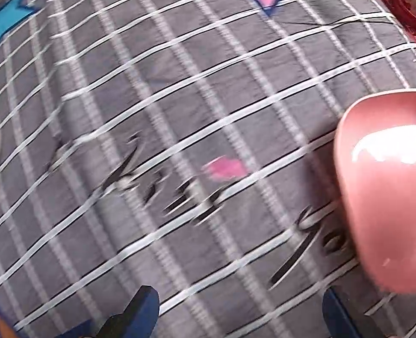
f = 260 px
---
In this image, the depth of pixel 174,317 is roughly 20.5 centimetres.
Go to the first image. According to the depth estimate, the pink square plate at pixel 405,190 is 20.4 centimetres from the camera.
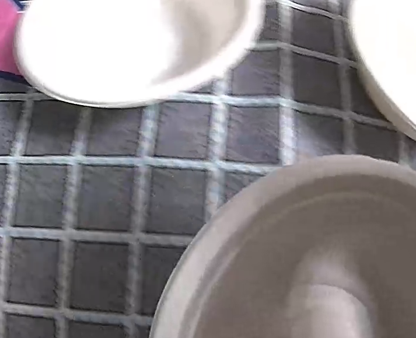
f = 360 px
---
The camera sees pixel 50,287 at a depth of 19.3 centimetres.
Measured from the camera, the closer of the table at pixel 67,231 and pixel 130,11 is the table at pixel 67,231.
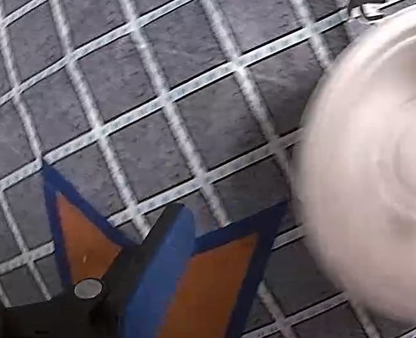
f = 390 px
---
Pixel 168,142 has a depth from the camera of 24.0 centimetres.
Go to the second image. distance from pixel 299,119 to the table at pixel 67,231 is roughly 16.6 centimetres
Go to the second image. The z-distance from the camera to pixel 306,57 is 25.5 centimetres.
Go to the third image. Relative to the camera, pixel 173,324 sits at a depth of 25.5 centimetres.
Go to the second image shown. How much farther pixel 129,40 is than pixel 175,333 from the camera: 15.6 centimetres.
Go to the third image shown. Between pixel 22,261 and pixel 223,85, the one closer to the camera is pixel 223,85.
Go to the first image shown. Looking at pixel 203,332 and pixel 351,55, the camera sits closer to pixel 203,332.
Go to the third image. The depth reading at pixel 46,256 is 26.4 centimetres.
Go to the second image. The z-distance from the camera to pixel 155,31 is 24.7 centimetres.
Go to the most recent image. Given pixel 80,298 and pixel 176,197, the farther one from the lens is pixel 176,197.
